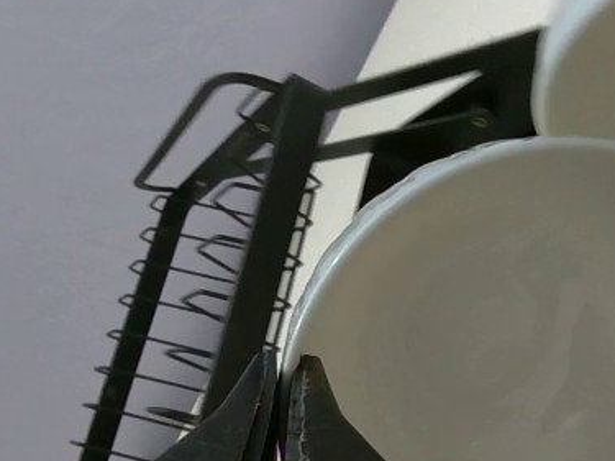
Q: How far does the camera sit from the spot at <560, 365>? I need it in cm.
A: 15.2
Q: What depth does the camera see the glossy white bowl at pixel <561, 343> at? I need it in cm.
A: 15.1
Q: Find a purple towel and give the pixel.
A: not in frame
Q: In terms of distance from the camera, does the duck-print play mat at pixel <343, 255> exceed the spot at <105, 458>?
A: no duck-print play mat in view
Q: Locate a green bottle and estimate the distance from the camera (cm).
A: green bottle not found
